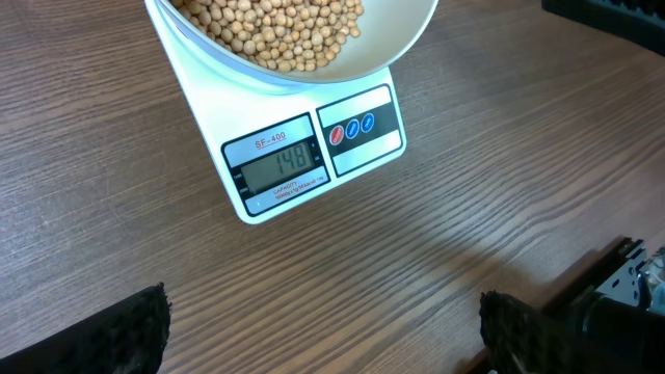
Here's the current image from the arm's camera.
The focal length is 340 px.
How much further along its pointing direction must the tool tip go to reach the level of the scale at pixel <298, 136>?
0.16m
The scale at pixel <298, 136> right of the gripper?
no
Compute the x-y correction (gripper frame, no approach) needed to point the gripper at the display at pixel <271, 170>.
left by 0.04m, down by 0.02m
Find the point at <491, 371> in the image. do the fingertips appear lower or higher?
higher
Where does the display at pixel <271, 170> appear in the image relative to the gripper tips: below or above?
above
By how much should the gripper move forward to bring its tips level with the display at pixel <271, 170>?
0.15m
